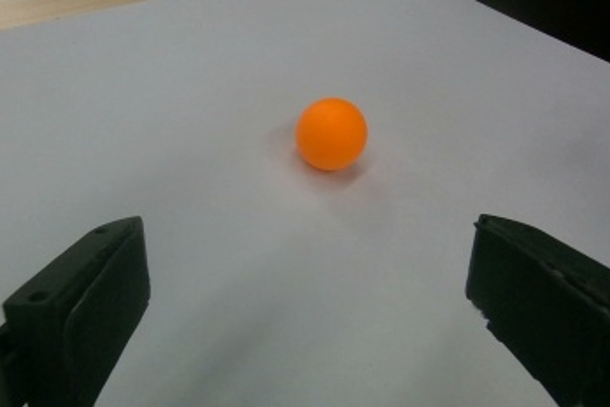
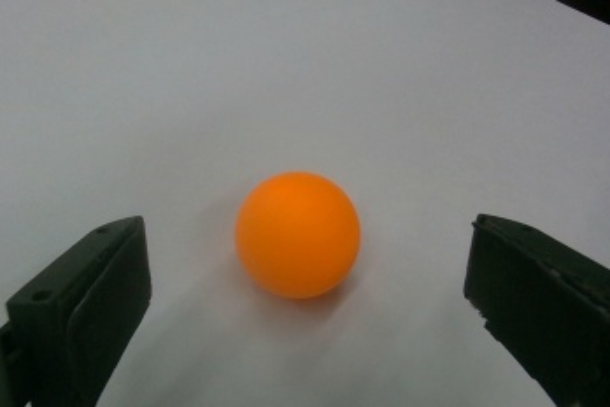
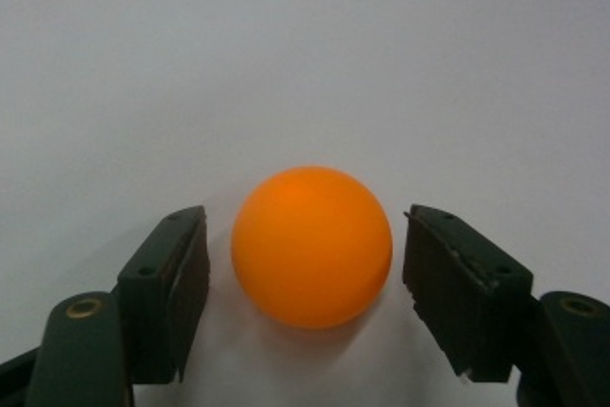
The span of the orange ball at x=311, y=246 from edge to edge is 1.4 inches.
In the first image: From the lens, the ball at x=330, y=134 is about 7.7 inches away.
